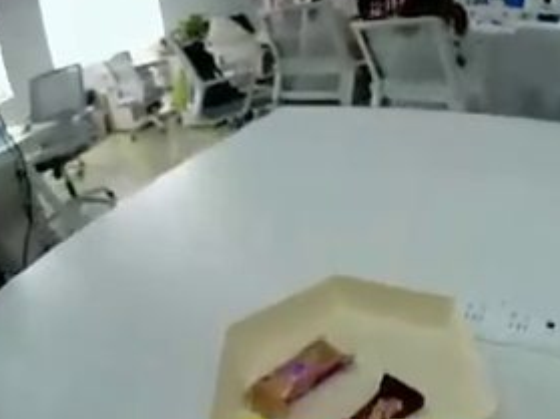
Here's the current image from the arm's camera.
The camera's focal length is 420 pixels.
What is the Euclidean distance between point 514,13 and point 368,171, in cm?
543.7 cm
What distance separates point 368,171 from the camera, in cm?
65.2 cm
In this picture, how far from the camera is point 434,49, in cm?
154.3 cm
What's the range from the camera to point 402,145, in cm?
72.2 cm
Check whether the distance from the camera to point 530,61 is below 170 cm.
yep
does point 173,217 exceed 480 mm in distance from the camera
yep
